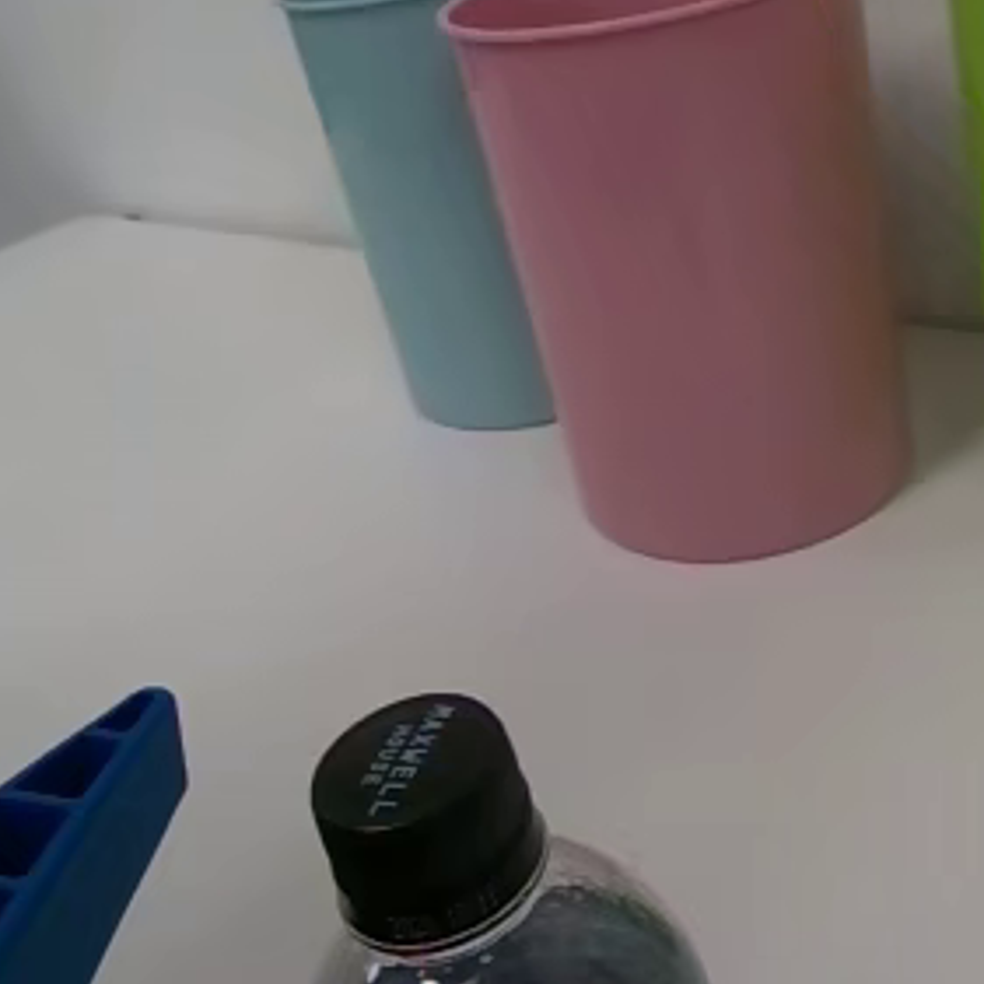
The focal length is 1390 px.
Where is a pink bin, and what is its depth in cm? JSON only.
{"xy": [691, 187], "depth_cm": 48.5}
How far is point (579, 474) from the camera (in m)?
0.581
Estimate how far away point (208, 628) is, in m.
0.576
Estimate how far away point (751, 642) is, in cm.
50.5
